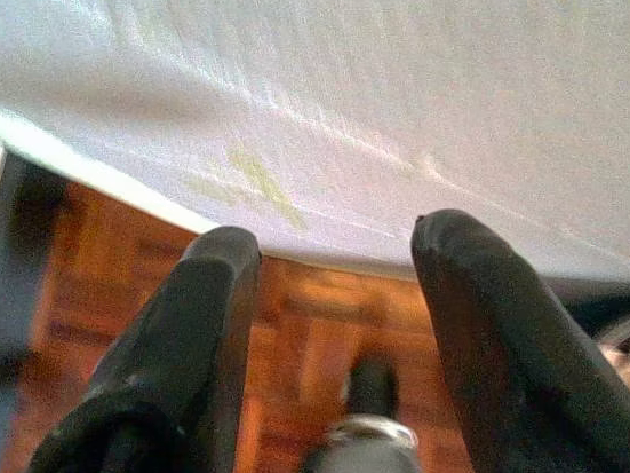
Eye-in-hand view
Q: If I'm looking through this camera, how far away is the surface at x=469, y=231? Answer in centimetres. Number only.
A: 8.8
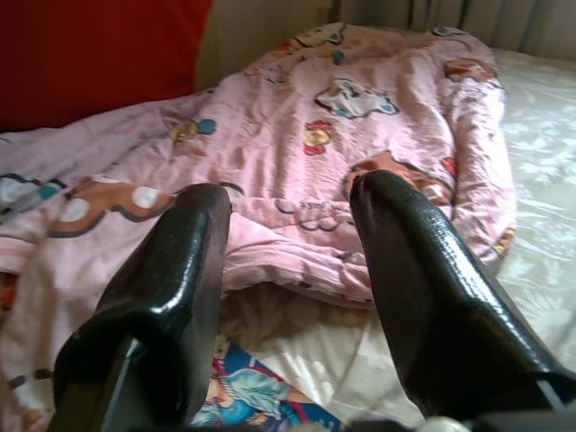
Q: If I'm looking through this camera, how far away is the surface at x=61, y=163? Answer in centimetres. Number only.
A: 62.0
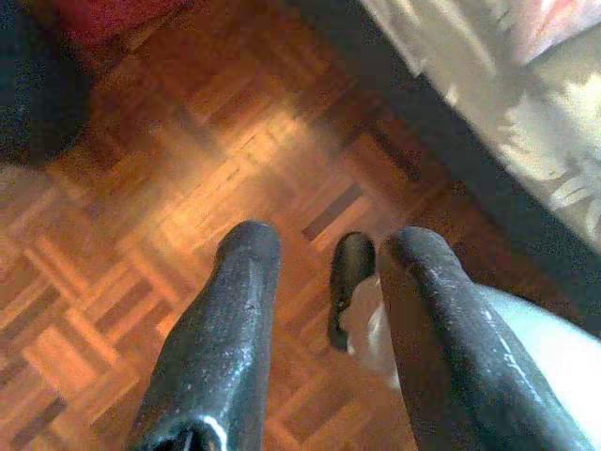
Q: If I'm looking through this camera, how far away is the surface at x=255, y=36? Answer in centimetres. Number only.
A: 63.5
